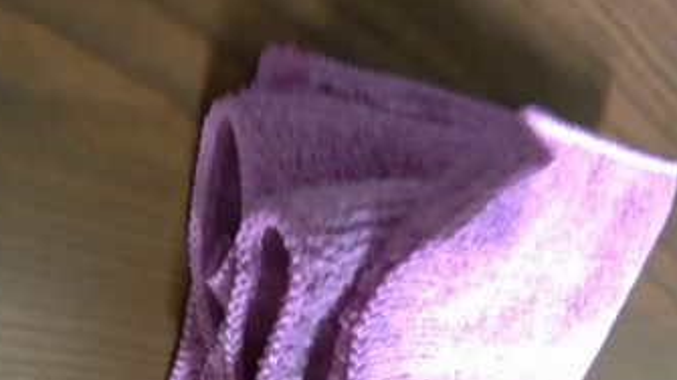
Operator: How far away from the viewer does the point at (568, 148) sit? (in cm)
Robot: Roughly 15.7 centimeters from the viewpoint.
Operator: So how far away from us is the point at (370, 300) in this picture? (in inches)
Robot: 4.7 inches from the camera.
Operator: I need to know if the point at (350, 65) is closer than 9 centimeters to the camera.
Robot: no
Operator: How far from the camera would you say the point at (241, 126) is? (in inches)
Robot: That's 5.2 inches.
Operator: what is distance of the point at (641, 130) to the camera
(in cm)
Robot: Somewhere near 26.9 centimeters.
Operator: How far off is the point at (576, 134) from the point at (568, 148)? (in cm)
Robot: Just about 0.6 centimeters.
